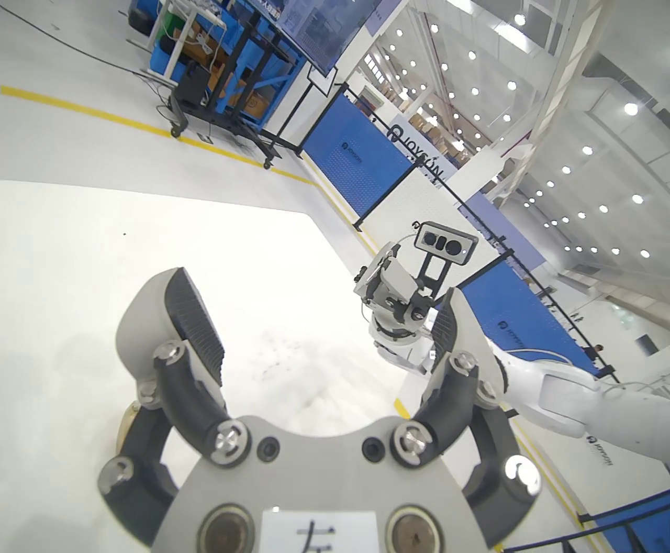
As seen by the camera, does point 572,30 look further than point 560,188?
No

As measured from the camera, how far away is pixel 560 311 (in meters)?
2.50

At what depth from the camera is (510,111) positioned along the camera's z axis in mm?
4515

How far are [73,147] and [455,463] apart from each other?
3169 millimetres

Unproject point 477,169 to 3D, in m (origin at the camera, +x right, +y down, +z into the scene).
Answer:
(2.810, -1.980, 4.504)

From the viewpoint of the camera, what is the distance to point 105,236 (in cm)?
33.8

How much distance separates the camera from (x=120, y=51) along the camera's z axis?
2111 mm

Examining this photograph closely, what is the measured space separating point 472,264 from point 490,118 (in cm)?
423.3

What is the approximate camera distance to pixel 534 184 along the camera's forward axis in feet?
17.38

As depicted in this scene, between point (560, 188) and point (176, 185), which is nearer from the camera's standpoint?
point (176, 185)

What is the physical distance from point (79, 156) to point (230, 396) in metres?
1.65

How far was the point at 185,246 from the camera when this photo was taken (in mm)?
427

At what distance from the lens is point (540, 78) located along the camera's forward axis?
3.27 meters

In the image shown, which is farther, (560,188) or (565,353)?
(560,188)

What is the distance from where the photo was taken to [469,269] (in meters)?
2.87

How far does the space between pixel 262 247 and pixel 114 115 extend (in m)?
1.90

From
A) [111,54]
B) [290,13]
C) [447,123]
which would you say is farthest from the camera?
[447,123]

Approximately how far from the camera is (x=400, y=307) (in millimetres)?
258

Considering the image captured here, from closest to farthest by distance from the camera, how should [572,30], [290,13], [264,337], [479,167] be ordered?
[264,337] < [290,13] < [572,30] < [479,167]

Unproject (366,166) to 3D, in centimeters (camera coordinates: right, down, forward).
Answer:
(54.5, -145.6, 327.7)

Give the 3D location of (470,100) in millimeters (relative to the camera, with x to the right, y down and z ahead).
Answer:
(3061, -3713, 5033)

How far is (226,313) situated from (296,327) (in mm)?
145

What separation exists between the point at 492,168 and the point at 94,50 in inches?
221.80
